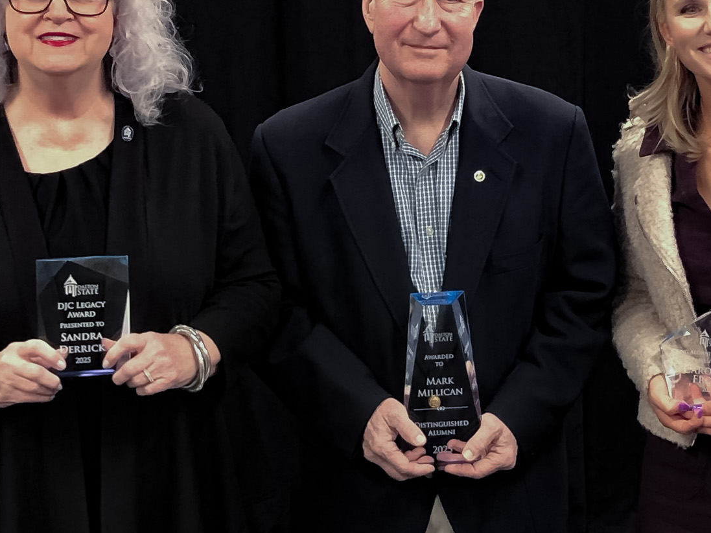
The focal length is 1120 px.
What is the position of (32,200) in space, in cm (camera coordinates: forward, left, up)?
(184, 52, 11)

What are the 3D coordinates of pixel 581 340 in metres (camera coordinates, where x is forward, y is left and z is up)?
(2.07, -0.42, -0.14)

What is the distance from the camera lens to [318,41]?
11.3 ft

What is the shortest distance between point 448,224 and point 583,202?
0.27 m

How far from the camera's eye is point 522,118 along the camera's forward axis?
6.83 ft

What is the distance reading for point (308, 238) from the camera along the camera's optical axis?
6.76 feet

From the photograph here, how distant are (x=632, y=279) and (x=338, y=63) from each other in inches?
61.0

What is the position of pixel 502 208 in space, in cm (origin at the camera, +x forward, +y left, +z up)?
(200, -27, 10)

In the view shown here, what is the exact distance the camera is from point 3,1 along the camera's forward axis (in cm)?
191

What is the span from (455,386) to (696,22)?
79 cm

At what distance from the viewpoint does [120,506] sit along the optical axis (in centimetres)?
186

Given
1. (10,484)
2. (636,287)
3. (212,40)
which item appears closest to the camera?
(10,484)

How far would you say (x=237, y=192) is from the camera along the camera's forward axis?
6.56ft

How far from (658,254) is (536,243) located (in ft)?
0.74

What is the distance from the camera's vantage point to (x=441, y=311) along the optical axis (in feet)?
6.15

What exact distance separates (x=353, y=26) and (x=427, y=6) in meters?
1.58

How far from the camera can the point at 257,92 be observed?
3.50 metres

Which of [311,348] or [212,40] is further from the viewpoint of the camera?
[212,40]

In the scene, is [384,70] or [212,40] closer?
[384,70]

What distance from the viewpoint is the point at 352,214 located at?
6.58 feet

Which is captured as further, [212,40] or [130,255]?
[212,40]

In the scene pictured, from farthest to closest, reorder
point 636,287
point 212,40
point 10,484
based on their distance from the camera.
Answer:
point 212,40 > point 636,287 > point 10,484

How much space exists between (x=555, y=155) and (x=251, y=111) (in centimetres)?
163
